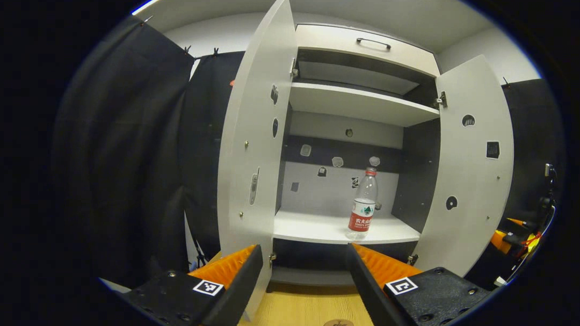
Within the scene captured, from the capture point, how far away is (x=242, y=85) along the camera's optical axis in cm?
16.4

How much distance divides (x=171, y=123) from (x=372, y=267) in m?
1.105

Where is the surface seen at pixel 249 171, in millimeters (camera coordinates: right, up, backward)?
(-53, -13, -221)

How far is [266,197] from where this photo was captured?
0.323 metres

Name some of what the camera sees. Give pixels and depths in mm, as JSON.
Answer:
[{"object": "bottle", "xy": [362, 204], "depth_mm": 398}, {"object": "dark handle", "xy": [374, 41], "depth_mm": 368}]

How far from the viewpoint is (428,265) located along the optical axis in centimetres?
27.3

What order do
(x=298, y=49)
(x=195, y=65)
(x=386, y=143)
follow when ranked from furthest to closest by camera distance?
(x=195, y=65)
(x=386, y=143)
(x=298, y=49)

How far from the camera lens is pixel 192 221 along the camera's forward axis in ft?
3.081

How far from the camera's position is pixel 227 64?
89.0cm

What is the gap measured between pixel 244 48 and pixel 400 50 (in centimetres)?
98.4

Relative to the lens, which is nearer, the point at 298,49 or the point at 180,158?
the point at 298,49

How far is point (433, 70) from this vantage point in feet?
1.144

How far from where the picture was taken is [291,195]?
0.699m

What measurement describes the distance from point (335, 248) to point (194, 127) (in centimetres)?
104.4

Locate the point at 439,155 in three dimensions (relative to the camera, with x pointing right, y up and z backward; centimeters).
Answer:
(45.2, 2.7, -37.8)

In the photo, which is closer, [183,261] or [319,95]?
[319,95]

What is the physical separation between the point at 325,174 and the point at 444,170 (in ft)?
1.479

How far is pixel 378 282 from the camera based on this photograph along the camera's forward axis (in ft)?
0.236
